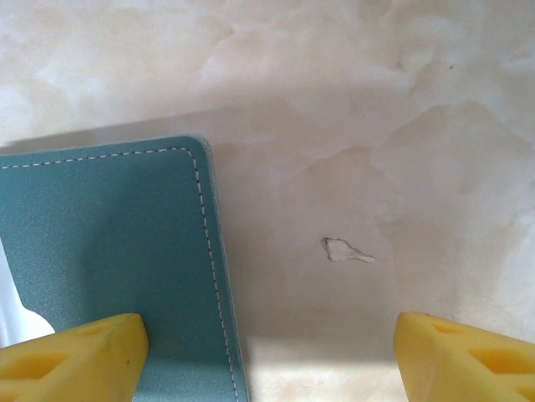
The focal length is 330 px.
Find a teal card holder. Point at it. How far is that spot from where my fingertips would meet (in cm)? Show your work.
Where the fingertips would meet: at (269, 329), depth ≈ 9.3 cm
Teal card holder: at (110, 230), depth ≈ 8.9 cm
Forward = object depth - fingertip depth = 8.9 - 9.3 = -0.4 cm
Right of the fingertips ≈ -4.3 cm
Down from the fingertips ≈ -2.8 cm
Total distance = √(forward² + right² + down²) = √((-0.4)² + (-4.3)² + (-2.8)²) = 5.1 cm
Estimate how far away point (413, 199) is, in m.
0.10
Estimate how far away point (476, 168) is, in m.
0.10
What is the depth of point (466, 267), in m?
0.10
